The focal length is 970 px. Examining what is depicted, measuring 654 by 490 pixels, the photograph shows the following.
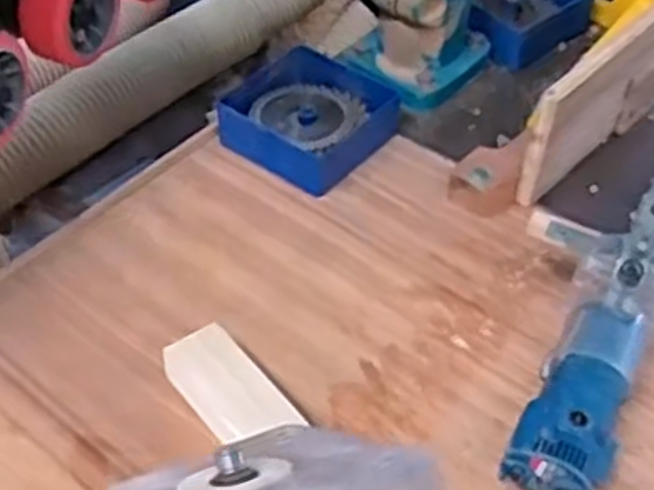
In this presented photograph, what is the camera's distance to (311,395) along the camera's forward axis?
0.85 meters

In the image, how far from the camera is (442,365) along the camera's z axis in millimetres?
885

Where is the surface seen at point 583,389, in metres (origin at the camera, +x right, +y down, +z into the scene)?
(0.205, 0.116, 0.785)

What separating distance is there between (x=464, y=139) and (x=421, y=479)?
0.84 meters

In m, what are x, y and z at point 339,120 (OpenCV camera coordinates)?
(0.013, -0.132, 1.061)

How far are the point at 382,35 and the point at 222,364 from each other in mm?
478

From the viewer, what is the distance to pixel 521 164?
3.315ft

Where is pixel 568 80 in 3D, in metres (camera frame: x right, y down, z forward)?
(0.225, -0.153, 0.942)

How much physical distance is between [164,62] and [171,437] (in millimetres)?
697

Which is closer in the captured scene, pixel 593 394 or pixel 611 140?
pixel 593 394

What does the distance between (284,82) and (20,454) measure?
519 millimetres

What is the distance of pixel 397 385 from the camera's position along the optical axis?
2.848 ft

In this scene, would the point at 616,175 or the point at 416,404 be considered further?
the point at 616,175

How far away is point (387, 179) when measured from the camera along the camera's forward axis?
1.05 metres

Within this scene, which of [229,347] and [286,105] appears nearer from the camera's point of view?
[229,347]

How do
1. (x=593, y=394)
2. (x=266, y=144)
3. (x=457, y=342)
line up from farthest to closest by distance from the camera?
(x=266, y=144) → (x=457, y=342) → (x=593, y=394)

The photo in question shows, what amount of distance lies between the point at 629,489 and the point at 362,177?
423mm

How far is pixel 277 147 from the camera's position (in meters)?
1.02

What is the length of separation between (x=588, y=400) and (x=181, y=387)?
33.6cm

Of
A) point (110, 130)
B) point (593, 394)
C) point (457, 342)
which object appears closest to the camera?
point (593, 394)

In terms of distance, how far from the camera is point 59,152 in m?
1.25

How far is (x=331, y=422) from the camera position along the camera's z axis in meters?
0.84

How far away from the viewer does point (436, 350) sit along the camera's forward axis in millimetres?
896
